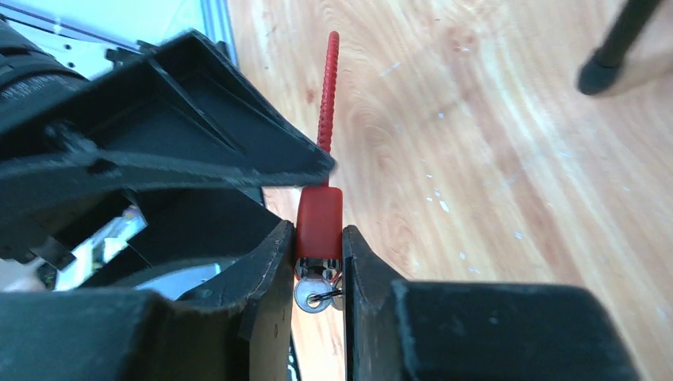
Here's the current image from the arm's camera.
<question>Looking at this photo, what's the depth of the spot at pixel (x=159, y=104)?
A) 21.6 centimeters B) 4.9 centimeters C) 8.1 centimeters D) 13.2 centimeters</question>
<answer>D</answer>
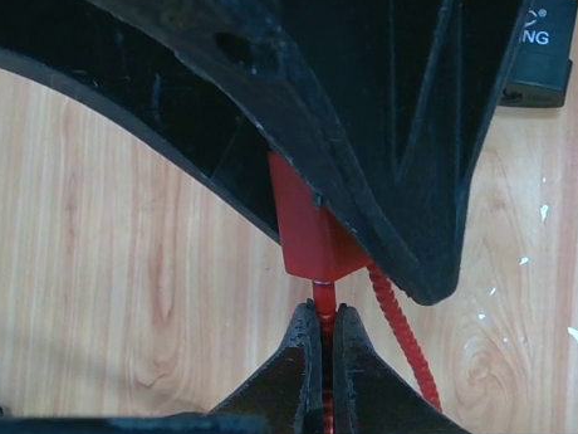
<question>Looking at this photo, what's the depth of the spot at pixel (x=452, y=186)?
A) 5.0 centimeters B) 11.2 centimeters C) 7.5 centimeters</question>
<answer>B</answer>
